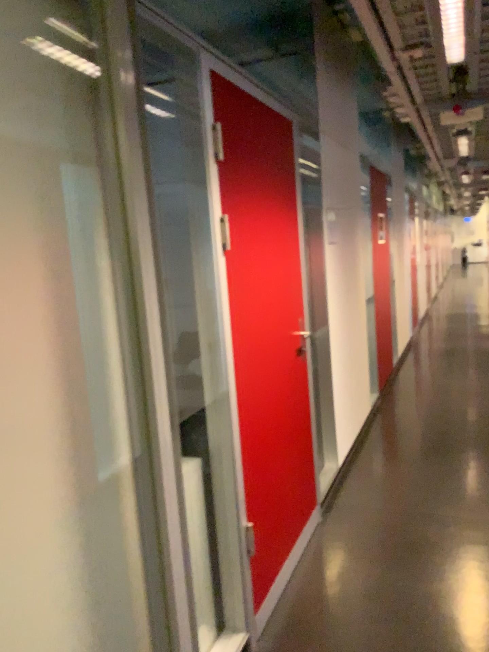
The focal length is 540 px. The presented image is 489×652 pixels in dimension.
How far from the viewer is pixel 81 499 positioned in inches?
45.9

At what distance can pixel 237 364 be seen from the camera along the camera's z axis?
1947 millimetres

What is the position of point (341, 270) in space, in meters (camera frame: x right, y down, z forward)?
(0.65, -0.32, 3.57)

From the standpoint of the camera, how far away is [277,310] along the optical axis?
2.41 m

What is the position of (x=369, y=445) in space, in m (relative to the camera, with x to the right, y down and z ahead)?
(0.91, 0.92, 3.90)

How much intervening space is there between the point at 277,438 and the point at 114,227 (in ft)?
4.73

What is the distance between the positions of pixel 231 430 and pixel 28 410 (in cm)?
98

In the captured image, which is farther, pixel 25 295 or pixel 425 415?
pixel 425 415

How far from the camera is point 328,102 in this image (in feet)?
11.1

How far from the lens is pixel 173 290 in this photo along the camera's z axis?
1.90 meters

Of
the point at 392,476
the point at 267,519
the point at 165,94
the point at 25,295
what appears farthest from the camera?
the point at 392,476

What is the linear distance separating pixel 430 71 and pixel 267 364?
169 cm

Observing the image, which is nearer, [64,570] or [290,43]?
[64,570]

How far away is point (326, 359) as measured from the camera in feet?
10.7

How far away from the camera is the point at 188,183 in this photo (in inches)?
71.1

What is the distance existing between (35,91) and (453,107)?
311 cm

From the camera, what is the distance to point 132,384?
125cm

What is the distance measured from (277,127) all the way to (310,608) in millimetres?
2086

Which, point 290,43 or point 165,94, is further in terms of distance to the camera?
point 290,43

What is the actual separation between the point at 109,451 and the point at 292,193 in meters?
1.77

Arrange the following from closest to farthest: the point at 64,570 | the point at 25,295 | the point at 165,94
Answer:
1. the point at 25,295
2. the point at 64,570
3. the point at 165,94

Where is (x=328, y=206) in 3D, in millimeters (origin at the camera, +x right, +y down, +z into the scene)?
(520, -687, 3287)

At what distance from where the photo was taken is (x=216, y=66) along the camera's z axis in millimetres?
1884
